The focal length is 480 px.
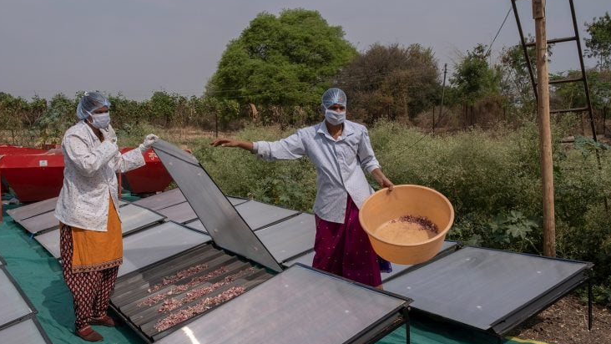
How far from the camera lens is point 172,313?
373cm

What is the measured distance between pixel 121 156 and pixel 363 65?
1045 inches

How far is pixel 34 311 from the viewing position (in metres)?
3.41

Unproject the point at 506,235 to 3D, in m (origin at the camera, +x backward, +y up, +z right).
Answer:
(-4.97, -0.65, 2.05)

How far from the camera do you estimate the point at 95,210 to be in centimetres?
347

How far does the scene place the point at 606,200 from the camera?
468cm

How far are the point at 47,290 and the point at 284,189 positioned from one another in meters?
4.00

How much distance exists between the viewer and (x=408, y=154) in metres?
6.96

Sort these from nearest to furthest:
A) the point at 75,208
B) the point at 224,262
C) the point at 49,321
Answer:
the point at 75,208 < the point at 49,321 < the point at 224,262

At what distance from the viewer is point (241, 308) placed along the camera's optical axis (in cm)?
294

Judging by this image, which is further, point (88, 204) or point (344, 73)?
point (344, 73)

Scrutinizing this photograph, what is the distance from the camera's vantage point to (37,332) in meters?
3.03

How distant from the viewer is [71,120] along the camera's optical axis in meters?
17.7

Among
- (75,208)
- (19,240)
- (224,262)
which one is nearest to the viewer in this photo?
(75,208)

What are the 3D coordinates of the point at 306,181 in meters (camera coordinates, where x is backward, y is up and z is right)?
(-7.98, -0.16, 0.02)

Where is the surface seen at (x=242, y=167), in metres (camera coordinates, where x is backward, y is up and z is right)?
(-8.69, 0.08, -1.14)

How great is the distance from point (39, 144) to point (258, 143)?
52.1 ft

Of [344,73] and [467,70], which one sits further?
[344,73]

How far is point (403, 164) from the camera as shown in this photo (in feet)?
21.8

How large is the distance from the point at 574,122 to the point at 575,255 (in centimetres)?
180

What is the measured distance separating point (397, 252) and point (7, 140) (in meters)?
18.9

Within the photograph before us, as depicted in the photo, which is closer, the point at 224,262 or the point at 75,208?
the point at 75,208

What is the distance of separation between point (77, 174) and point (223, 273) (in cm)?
165
